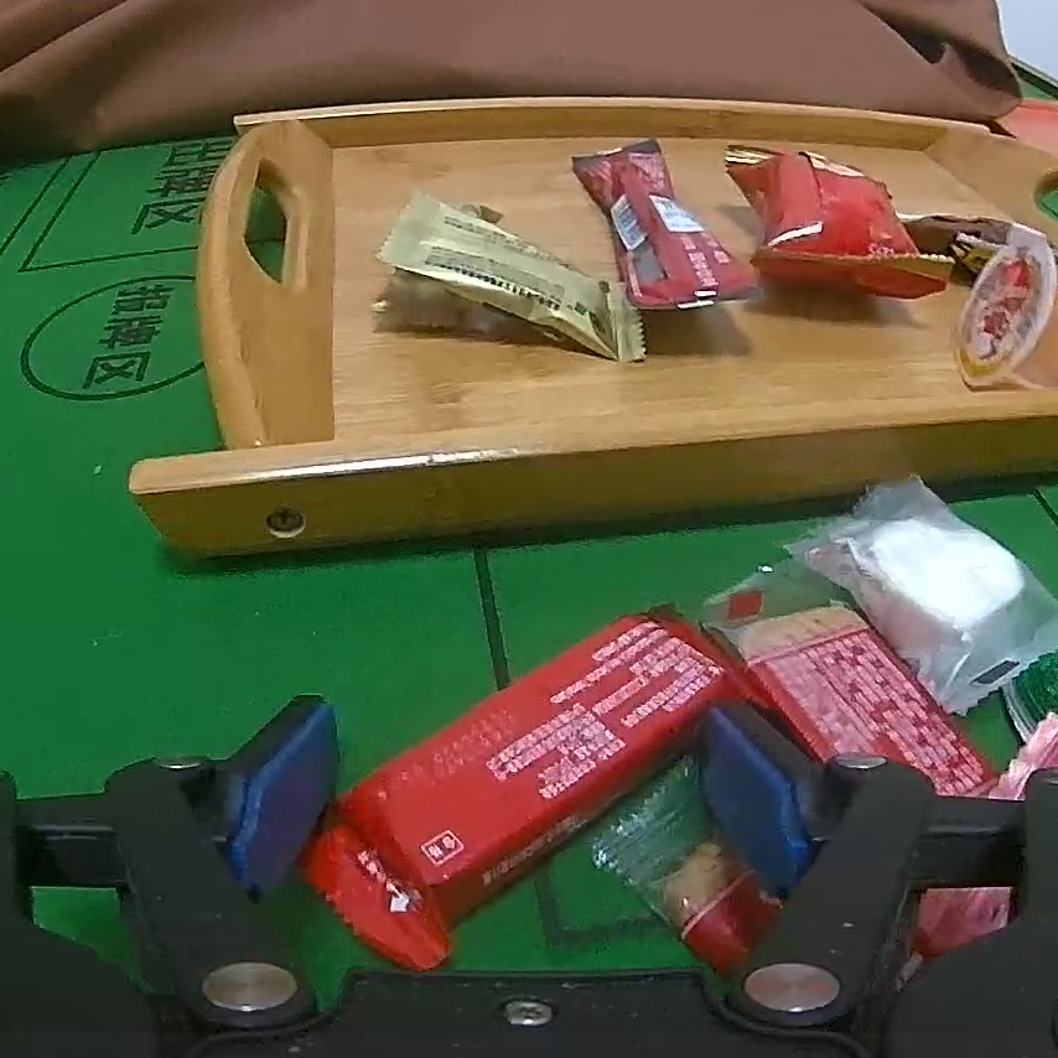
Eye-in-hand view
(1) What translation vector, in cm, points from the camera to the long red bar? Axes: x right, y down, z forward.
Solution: [0.5, 4.4, 15.1]
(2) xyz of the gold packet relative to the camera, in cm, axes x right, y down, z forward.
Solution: [-0.6, -5.7, 25.4]
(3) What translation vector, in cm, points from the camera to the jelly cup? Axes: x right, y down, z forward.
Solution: [14.1, -5.2, 23.8]
